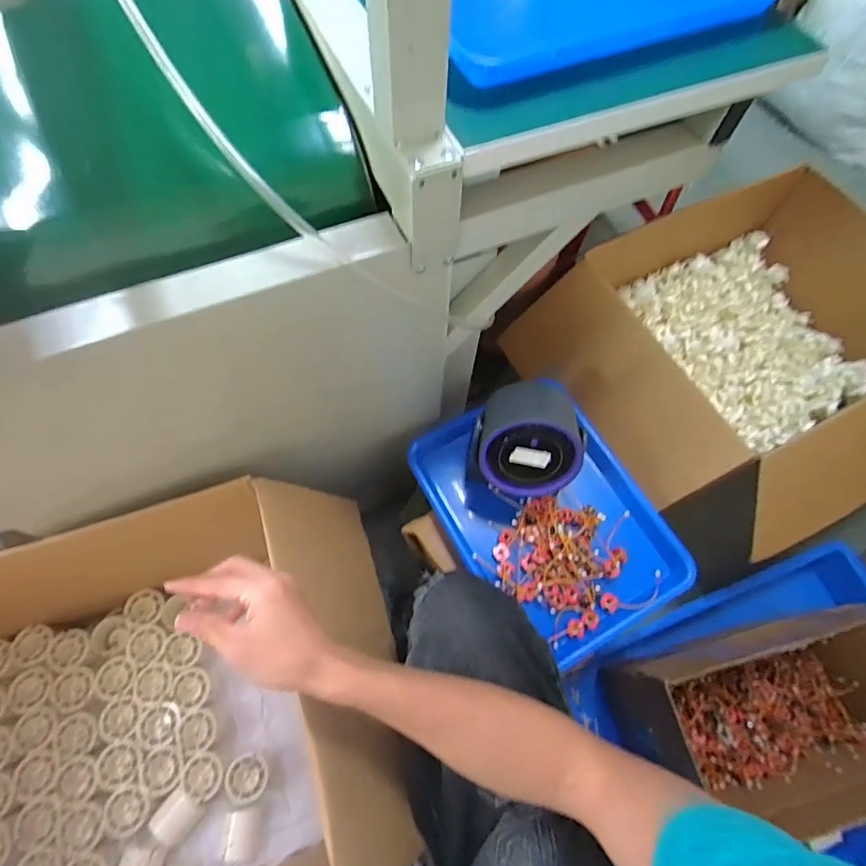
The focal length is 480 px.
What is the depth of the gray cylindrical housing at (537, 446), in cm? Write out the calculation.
Edges: (531, 380), (531, 498)
Actual size ≈ 14.3 cm
Size in pixels = 498 − 380 = 118 px
Depth = focal length × actual size ÷ size in pixels = 480 × 14.3 ÷ 118 = 58.2 cm
